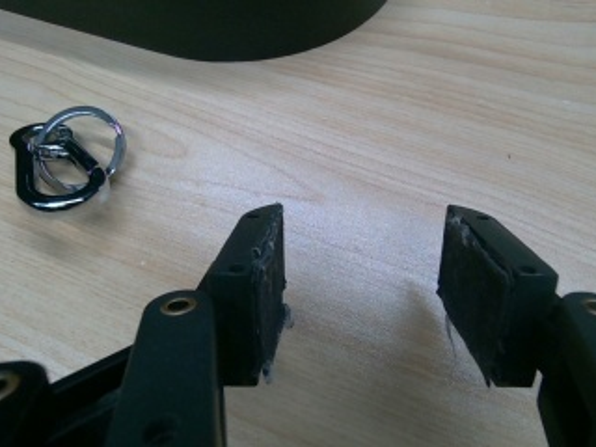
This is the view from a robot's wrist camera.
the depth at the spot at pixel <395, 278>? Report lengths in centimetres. ~11.6 centimetres
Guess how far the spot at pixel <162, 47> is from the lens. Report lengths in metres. ~0.163 metres
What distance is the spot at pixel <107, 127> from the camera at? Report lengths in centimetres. ~14.9 centimetres
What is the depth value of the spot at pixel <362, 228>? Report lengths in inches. ~4.9 inches
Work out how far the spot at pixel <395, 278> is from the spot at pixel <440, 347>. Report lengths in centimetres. ~2.2 centimetres
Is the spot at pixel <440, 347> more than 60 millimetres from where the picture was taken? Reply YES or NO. YES
